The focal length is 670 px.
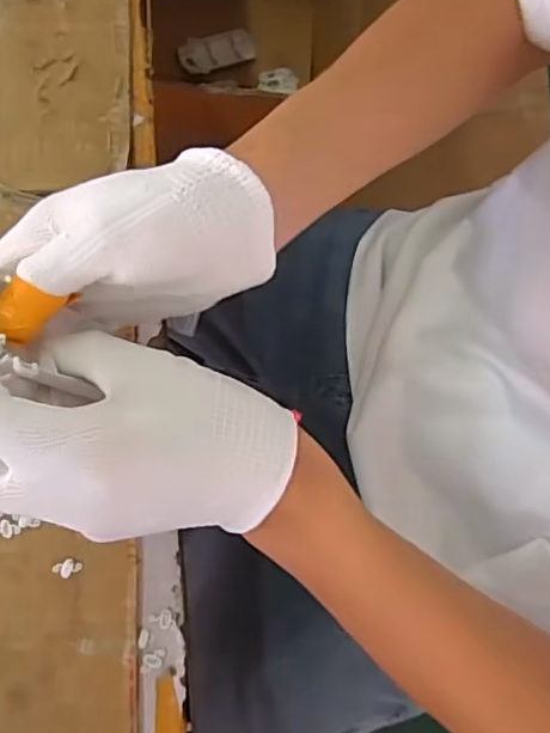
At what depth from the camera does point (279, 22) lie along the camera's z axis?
837mm

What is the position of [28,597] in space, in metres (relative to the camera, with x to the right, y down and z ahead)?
(-0.126, 0.115, 0.323)

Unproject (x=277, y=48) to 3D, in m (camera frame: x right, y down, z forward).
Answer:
(-0.004, -0.404, 0.832)

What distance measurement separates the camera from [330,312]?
20.99 inches

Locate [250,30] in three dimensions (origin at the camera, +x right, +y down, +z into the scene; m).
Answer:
(-0.038, -0.428, 0.825)

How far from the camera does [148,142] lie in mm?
386

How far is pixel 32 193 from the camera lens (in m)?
0.36

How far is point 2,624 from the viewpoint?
12.62 inches

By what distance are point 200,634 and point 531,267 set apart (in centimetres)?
32.5

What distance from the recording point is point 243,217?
25.8 cm

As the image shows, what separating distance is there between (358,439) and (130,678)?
218 millimetres

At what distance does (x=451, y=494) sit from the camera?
1.491 feet

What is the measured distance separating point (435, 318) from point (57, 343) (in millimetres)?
290

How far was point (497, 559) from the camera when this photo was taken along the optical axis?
44.5cm

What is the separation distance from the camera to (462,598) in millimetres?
325

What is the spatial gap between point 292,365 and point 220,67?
1.569ft
